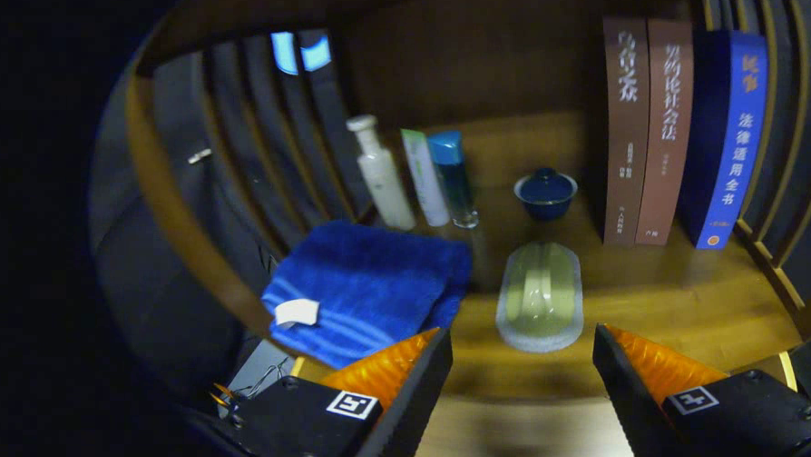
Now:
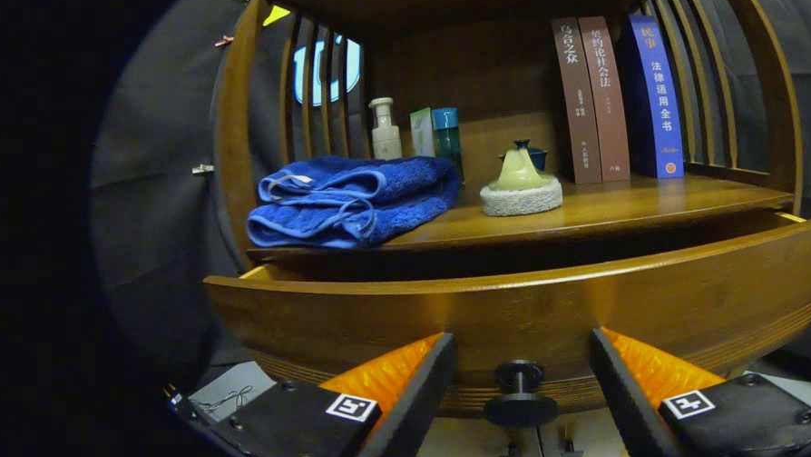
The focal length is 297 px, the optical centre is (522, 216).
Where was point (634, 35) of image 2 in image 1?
[730, 65]
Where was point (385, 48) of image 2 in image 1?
[359, 22]
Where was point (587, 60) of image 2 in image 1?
[651, 96]
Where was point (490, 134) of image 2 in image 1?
[504, 136]
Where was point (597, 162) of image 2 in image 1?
[632, 228]
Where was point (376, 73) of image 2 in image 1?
[351, 57]
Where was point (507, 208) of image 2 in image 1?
[524, 348]
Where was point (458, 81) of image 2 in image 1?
[462, 68]
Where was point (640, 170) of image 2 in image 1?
[679, 219]
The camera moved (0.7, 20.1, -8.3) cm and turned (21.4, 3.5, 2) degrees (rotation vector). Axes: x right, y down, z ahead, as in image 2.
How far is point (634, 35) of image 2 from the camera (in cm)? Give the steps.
Match in image 1: (730, 65)
Lens distortion: too large to triangulate
Estimated depth ≈ 30.6 cm
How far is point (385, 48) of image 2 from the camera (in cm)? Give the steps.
Match in image 1: (359, 22)
Lens distortion: too large to triangulate
Estimated depth ≈ 45.7 cm
